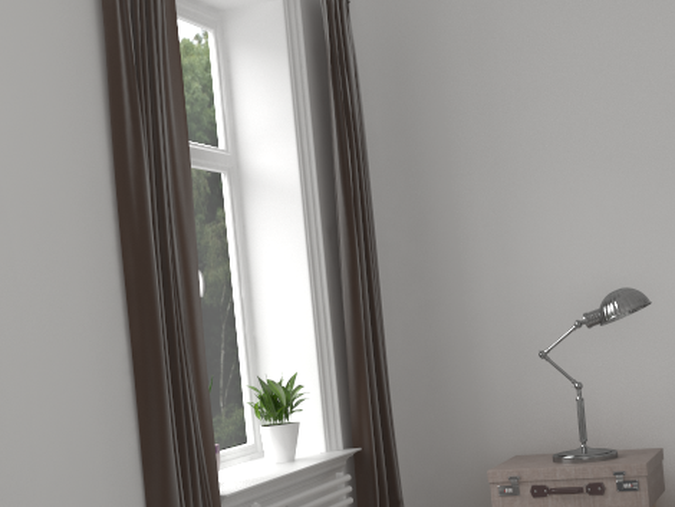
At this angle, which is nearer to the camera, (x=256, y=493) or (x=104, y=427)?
(x=104, y=427)

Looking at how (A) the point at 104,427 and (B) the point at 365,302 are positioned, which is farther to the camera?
(B) the point at 365,302

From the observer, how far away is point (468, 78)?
6.05 meters

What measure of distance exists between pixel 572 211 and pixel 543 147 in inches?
12.9

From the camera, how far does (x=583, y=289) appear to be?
19.1ft

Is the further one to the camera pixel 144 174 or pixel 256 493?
pixel 256 493

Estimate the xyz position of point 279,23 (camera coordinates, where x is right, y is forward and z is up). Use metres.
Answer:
(-0.25, 5.50, 0.97)

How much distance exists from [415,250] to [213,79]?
1313 millimetres

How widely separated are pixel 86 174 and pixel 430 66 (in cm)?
268

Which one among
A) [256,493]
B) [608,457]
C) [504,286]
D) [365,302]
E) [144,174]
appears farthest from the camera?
[504,286]

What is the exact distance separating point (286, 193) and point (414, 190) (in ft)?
2.90

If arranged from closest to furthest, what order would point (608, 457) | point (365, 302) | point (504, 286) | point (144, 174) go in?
1. point (144, 174)
2. point (608, 457)
3. point (365, 302)
4. point (504, 286)

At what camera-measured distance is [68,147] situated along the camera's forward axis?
12.2 feet

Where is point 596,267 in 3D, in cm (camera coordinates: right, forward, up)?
(117, 581, -7)

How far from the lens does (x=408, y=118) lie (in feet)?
20.2

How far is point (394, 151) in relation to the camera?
6174 mm

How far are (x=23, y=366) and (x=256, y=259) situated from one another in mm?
2204

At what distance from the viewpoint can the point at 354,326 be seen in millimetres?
5498

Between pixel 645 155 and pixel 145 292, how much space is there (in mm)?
2748

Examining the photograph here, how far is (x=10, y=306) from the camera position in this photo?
3.36 m

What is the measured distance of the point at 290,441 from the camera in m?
5.12

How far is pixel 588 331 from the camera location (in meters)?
5.82

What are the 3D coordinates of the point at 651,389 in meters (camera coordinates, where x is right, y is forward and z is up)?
(1.40, 5.71, -0.61)
